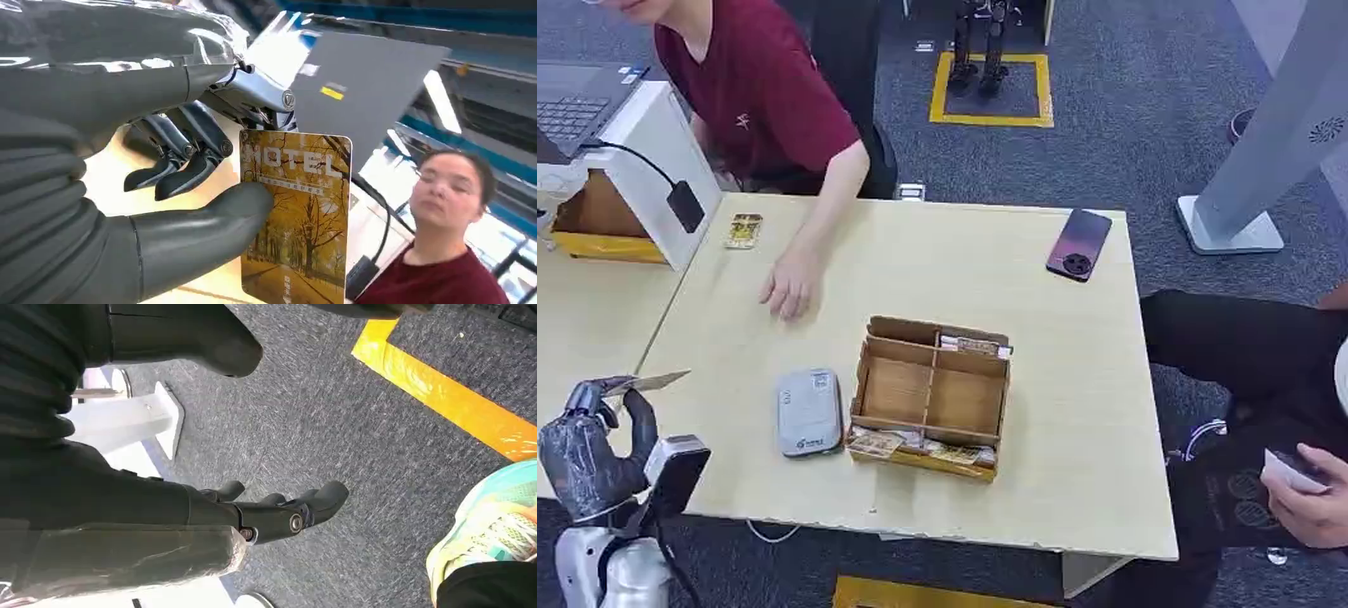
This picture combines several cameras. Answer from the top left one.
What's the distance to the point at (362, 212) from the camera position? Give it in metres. approx. 0.396 m
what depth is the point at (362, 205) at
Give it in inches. approx. 15.5 in
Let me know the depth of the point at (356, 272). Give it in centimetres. approx. 39.8 cm
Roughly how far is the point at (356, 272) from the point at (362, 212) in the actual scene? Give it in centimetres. approx. 9.1 cm
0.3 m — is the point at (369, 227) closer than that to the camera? no
